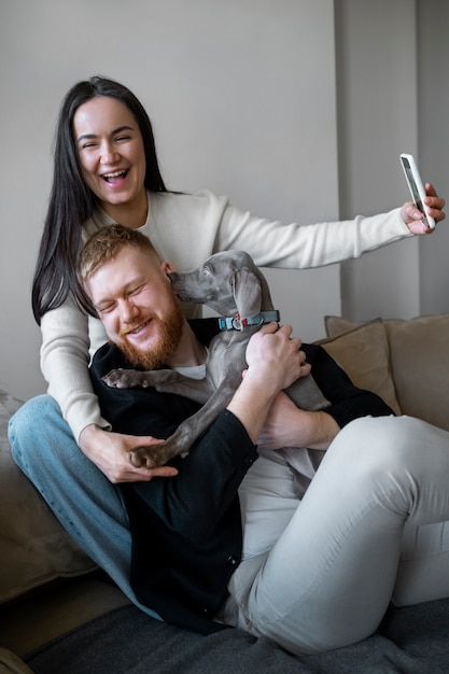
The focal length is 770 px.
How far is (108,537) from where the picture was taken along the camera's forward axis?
168cm

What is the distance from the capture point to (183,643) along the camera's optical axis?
4.96ft

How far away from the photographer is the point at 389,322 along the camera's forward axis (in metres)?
2.47

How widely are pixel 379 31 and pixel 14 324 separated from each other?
2076 millimetres

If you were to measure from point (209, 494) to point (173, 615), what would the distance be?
28cm

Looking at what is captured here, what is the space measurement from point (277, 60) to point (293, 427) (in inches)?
72.7

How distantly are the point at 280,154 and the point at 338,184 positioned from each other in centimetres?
41

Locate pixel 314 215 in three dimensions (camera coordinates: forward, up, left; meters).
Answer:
(3.13, 0.49, -0.37)

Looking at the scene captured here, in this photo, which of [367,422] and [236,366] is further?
[236,366]

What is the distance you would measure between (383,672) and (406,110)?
9.22 feet

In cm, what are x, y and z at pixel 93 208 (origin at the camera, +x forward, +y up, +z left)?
(200, 33, 34)

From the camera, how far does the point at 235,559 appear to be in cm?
155

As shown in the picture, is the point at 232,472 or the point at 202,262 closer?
the point at 232,472

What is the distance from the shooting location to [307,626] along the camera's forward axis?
1419mm

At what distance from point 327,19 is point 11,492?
224 centimetres

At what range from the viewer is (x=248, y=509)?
1.62 metres

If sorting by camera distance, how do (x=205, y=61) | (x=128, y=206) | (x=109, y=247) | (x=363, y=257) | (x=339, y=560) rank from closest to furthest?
(x=339, y=560) → (x=109, y=247) → (x=128, y=206) → (x=205, y=61) → (x=363, y=257)

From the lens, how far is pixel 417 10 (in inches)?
139

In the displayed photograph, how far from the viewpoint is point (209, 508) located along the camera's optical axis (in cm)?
147

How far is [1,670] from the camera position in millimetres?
1266

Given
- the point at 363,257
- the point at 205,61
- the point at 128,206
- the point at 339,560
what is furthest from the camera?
the point at 363,257

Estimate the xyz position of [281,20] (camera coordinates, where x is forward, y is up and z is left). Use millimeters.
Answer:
(2965, 1216, -220)

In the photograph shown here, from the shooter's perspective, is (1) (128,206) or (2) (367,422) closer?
(2) (367,422)
